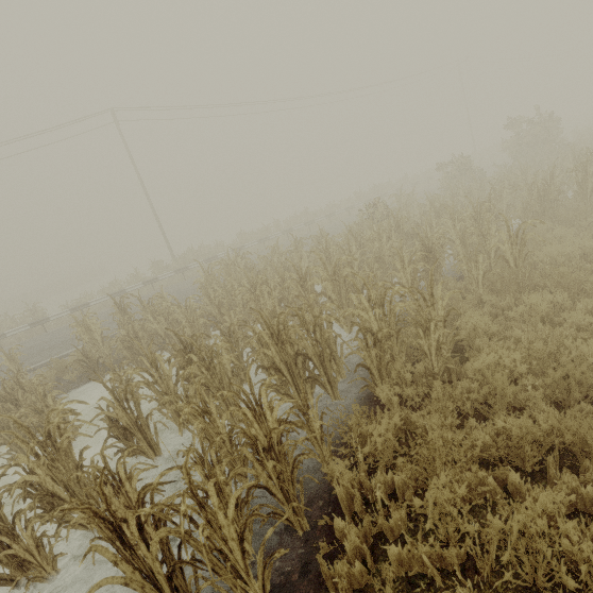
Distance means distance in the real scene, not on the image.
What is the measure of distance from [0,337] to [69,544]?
18101mm

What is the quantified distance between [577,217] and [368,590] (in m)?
10.7

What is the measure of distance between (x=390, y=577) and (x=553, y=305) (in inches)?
201

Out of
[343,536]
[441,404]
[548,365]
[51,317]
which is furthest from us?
[51,317]

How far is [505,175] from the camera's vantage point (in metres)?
12.9

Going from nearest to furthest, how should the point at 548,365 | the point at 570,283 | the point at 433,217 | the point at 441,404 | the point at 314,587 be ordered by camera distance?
the point at 314,587, the point at 441,404, the point at 548,365, the point at 570,283, the point at 433,217

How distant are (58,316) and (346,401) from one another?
19.5m

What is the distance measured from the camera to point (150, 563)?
8.38ft

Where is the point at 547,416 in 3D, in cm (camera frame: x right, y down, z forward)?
(272, 130, 357)

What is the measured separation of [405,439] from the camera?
432 centimetres

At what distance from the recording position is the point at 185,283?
19.9m

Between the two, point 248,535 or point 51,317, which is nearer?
point 248,535

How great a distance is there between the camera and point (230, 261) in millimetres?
12795

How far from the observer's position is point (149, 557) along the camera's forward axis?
8.28 ft

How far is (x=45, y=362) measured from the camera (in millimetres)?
12750

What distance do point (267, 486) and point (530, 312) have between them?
5190 millimetres

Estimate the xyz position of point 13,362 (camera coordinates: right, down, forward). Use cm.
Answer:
(-829, 196, 1019)

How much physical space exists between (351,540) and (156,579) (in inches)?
64.7

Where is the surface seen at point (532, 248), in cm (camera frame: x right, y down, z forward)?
(552, -112, 779)

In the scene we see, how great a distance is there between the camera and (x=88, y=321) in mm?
10142

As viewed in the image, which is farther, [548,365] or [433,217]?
[433,217]

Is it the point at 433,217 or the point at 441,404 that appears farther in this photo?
the point at 433,217

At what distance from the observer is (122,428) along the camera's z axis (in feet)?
18.0
